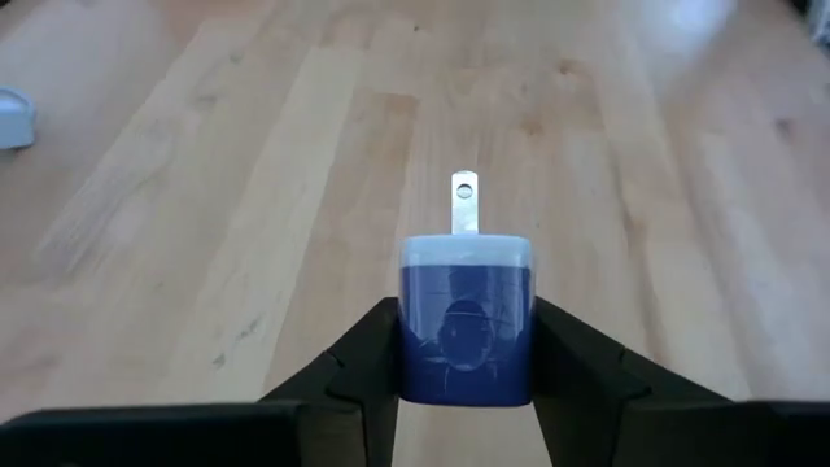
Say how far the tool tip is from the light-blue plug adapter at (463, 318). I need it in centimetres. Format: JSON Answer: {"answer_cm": 2.6}
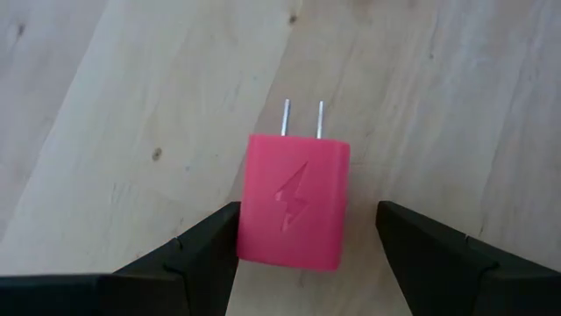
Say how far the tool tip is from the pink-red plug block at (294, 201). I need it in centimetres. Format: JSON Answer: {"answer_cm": 3.0}
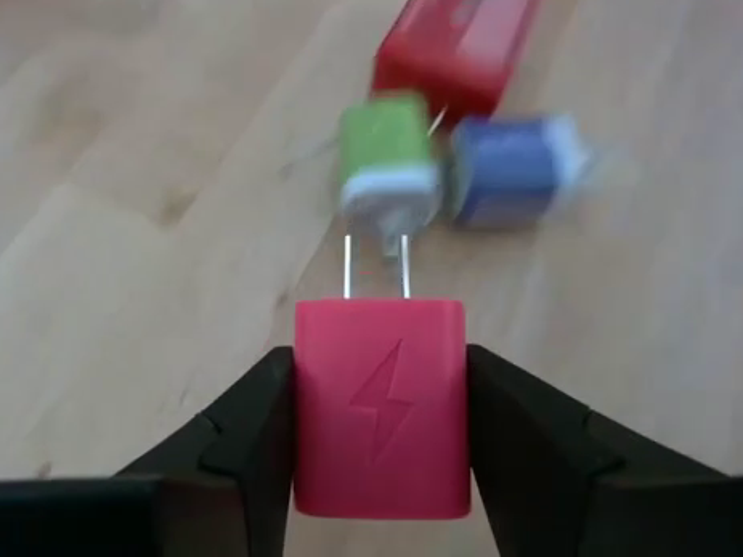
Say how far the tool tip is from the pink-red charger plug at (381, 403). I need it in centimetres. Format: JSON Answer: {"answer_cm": 1.9}
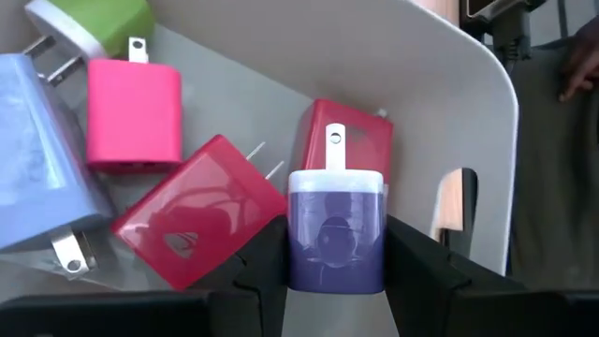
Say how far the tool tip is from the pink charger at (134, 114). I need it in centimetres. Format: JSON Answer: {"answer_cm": 8.2}
